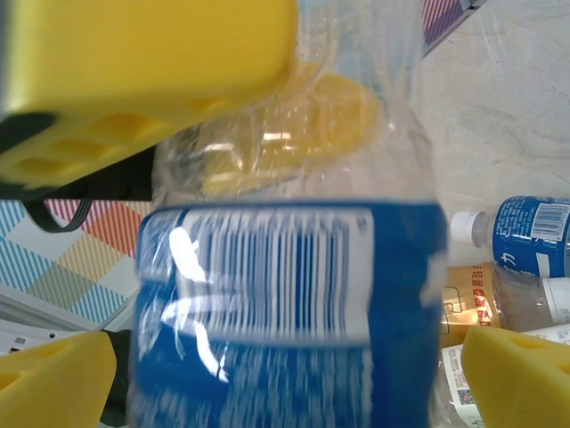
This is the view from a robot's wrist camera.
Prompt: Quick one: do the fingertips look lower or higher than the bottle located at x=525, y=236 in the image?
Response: lower

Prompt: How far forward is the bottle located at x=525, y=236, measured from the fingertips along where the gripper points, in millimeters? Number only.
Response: 156

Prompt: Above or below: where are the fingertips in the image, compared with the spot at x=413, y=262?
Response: below

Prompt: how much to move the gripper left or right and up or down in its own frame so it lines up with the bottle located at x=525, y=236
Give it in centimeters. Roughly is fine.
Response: 18 right and 5 down

